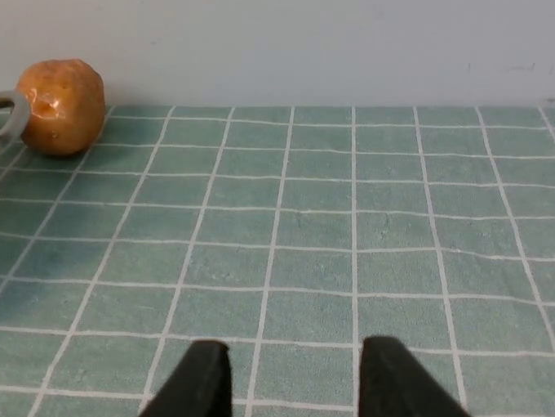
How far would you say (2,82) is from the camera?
0.60m

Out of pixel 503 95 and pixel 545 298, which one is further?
pixel 503 95

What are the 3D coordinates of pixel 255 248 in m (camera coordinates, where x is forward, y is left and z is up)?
(0.428, 0.013, -0.023)

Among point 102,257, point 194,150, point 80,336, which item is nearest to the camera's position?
point 80,336

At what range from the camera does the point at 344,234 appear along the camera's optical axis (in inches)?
17.21

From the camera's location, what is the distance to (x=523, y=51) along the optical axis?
55.0 cm

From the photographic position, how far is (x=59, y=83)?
49.6cm

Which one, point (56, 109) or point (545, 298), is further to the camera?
point (56, 109)

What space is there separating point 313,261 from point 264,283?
3.3 centimetres

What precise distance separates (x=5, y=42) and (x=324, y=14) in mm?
248

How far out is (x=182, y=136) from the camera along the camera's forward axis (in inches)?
21.56

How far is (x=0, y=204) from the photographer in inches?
18.71

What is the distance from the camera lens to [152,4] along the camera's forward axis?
548mm

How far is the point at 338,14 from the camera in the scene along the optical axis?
542mm

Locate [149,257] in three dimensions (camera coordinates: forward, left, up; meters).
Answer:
(0.424, 0.073, -0.028)

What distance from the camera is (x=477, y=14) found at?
21.09 inches

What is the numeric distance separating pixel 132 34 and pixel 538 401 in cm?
39.1

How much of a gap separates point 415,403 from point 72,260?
0.36 m

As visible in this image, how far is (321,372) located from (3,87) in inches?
15.42

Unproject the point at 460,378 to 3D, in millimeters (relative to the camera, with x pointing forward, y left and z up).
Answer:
(339, -83, -77)

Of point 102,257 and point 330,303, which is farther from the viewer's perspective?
point 102,257

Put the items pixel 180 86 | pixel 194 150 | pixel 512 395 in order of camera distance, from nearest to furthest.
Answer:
1. pixel 512 395
2. pixel 194 150
3. pixel 180 86

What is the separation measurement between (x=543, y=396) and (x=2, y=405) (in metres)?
0.24
